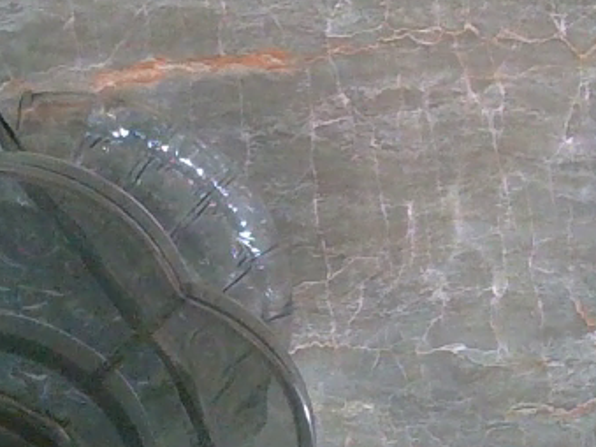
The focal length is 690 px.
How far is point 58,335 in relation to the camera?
0.090 m

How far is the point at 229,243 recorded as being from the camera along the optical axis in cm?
19.1

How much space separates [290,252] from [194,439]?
0.104 m

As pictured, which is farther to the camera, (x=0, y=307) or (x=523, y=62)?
(x=523, y=62)

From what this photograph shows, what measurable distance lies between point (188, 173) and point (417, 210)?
2.57 inches

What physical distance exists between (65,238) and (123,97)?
4.10 inches

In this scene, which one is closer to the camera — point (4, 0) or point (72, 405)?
point (72, 405)

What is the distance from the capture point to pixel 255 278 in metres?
0.194

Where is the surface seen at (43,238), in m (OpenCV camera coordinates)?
(-0.033, 0.002, 0.087)

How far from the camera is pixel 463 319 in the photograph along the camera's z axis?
20.5 centimetres

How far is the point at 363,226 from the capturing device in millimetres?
197

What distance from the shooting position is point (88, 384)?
9.2cm

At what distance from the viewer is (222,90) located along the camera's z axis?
186 millimetres

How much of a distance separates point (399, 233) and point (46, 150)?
10.1cm

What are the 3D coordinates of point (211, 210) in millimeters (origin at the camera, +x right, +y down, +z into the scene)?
(-24, -4, 189)

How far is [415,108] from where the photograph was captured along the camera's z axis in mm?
191

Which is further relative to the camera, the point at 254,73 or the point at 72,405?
the point at 254,73

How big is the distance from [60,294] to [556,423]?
0.176 m

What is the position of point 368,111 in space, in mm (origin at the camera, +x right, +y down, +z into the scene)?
(19, -31, 190)

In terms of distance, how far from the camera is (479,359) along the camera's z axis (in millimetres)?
208

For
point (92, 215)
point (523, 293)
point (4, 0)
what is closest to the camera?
point (92, 215)

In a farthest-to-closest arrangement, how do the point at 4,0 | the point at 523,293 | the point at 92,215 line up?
1. the point at 523,293
2. the point at 4,0
3. the point at 92,215

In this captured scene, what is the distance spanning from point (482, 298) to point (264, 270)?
0.065 m
